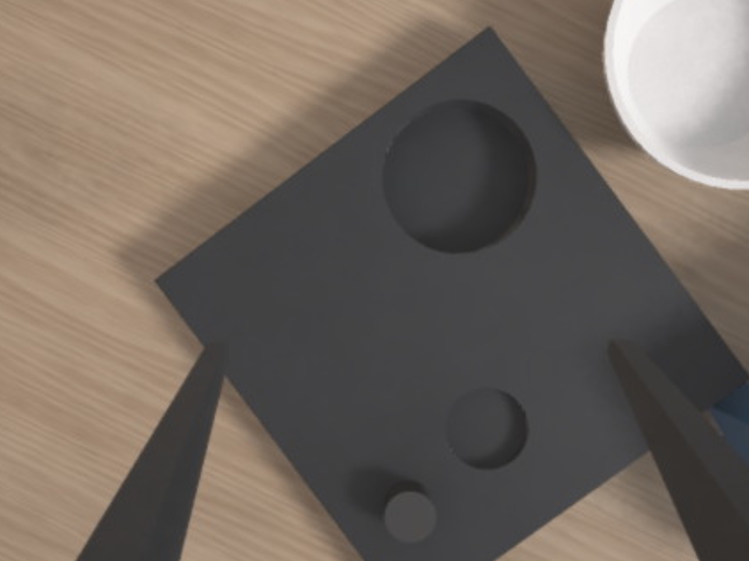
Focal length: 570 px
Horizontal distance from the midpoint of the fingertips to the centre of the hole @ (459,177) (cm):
4.6 cm
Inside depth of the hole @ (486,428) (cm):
0.3 cm
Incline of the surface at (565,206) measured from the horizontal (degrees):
0°
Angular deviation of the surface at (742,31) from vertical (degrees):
90°
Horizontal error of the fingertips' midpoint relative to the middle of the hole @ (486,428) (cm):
4.7 cm
